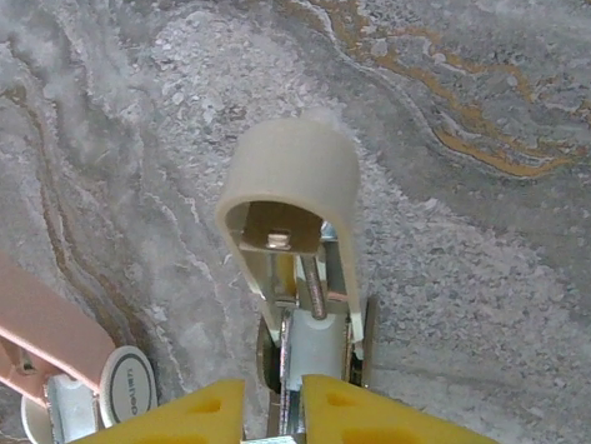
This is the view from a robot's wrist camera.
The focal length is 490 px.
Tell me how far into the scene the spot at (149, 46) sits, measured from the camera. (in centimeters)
Around 16.2 centimeters.

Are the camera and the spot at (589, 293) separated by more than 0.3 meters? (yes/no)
No

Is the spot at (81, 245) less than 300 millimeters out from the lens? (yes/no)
Yes

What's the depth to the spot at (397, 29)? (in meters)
Looks like 0.144 meters.

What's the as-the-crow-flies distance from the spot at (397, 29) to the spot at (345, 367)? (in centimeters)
approx 9.6 centimeters

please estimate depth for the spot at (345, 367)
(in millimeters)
Roughly 117 millimeters.

